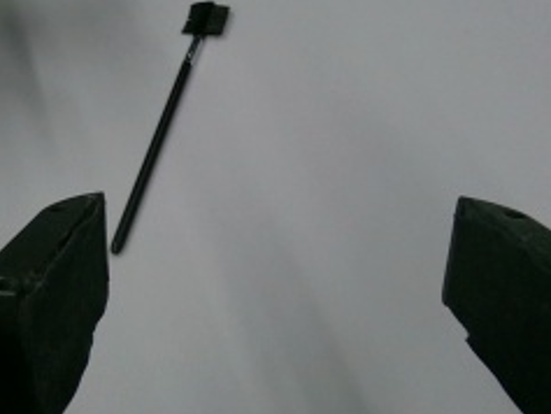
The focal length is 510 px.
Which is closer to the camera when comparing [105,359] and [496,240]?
[496,240]

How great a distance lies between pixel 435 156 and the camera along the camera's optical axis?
0.26 m

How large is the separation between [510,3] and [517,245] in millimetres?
268

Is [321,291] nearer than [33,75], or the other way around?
[321,291]

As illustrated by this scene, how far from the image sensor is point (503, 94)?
0.27m

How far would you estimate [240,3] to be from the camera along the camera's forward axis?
302mm

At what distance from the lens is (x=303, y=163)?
0.833ft

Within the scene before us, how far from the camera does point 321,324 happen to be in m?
0.22

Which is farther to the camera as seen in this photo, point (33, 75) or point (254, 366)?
point (33, 75)

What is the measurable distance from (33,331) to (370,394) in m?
0.17

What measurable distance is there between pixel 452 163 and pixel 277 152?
0.279 ft

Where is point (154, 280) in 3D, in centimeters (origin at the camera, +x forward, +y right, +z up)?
(22.7, -5.5, -3.3)

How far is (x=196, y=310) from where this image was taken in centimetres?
22.1

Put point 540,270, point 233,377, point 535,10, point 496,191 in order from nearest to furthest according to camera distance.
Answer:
point 540,270 → point 233,377 → point 496,191 → point 535,10

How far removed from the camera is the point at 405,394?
0.21m

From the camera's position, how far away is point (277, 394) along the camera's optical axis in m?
0.21

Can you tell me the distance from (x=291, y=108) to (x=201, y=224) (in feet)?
0.26

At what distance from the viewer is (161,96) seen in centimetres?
27.1

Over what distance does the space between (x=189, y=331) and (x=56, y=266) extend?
15.1 centimetres

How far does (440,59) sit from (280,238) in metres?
0.14

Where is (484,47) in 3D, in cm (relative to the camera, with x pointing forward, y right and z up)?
(28.7, 11.5, 8.8)

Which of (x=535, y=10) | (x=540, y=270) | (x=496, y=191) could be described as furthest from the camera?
(x=535, y=10)

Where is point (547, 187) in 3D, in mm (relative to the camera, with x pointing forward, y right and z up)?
(250, 127, 10)
